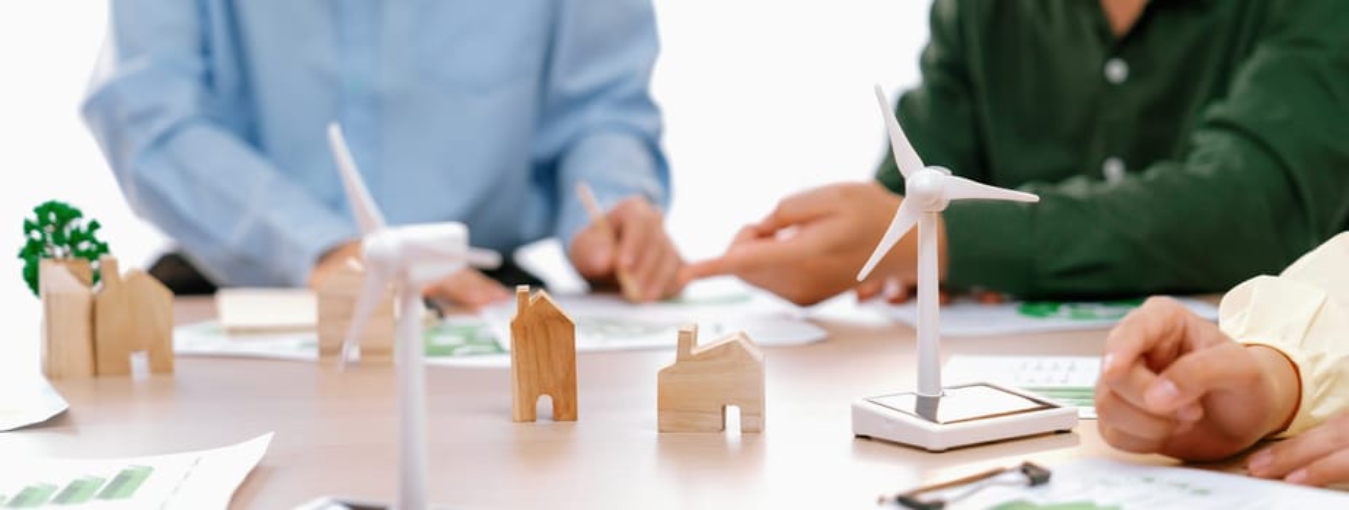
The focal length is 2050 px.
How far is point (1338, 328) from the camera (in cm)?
94.7
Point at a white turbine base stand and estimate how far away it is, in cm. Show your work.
Location: (952, 418)
Opposite edges: (852, 418), (1077, 413)
Size in pixels = sqrt((1077 - 852)^2 + (418 - 413)^2) = 225 px
Real size: about 10.5 cm
Depth = focal length * real size / size in pixels = 2050 * 10.5 / 225 = 95.7 cm
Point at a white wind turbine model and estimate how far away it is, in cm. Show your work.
Location: (934, 399)
Opposite edges: (879, 85), (960, 443)
Size in pixels = sqrt((960 - 879)^2 + (443 - 85)^2) = 367 px
Real size: about 17.2 cm
Depth = focal length * real size / size in pixels = 2050 * 17.2 / 367 = 96.1 cm
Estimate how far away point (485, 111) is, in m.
1.756
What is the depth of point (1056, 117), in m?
1.650
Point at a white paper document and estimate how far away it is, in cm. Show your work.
Location: (1030, 315)
Opposite edges: (882, 312), (1217, 312)
Size in pixels = 1217 - 882 = 335 px
Real size: about 22.3 cm
Depth = focal length * real size / size in pixels = 2050 * 22.3 / 335 = 136.5 cm
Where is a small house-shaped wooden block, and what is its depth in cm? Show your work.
Location: (541, 357)
Opposite edges: (528, 286), (554, 420)
Size in pixels = sqrt((554 - 528)^2 + (420 - 286)^2) = 136 px
Real size: about 6.8 cm
Depth = focal length * real size / size in pixels = 2050 * 6.8 / 136 = 102.5 cm
